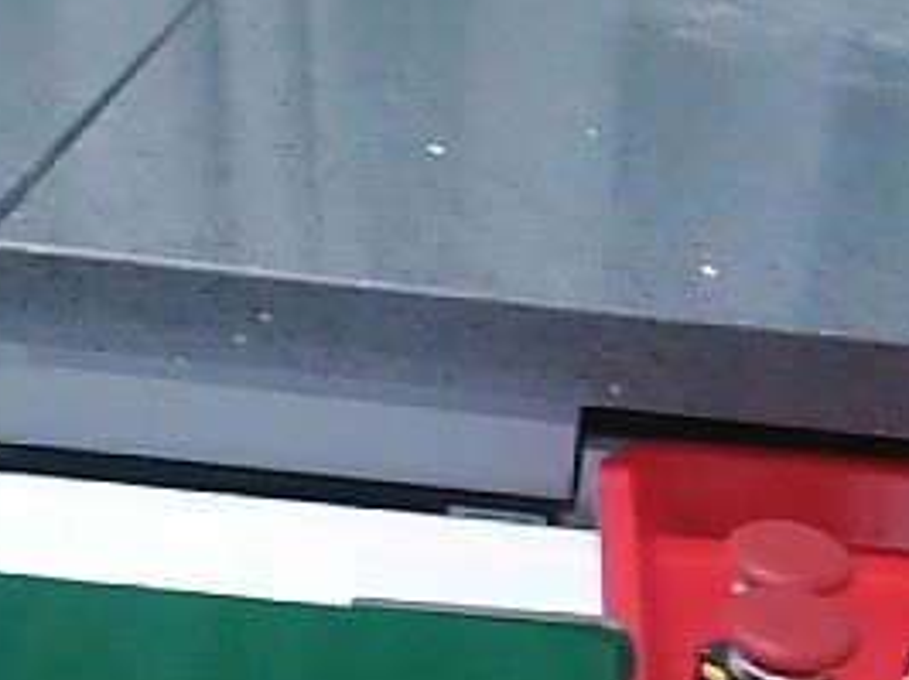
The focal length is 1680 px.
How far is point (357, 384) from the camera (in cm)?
62.4
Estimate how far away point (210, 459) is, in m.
0.650
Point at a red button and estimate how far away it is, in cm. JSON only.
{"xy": [791, 630], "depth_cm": 45.5}
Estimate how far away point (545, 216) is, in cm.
67.5
